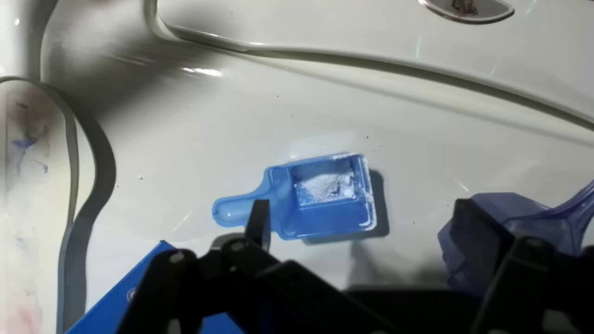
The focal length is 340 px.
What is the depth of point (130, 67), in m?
0.297
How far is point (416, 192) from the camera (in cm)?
29.7
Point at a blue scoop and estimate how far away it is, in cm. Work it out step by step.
Location: (316, 188)
Opposite edges: (287, 163), (297, 238)
Size in pixels = √((297 - 287)² + (238 - 163)²) = 76 px
Physical size ≈ 6.2 cm
Distance = focal length · physical size / size in pixels = 340 · 6.2 / 76 = 27.7 cm
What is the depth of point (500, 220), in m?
0.234
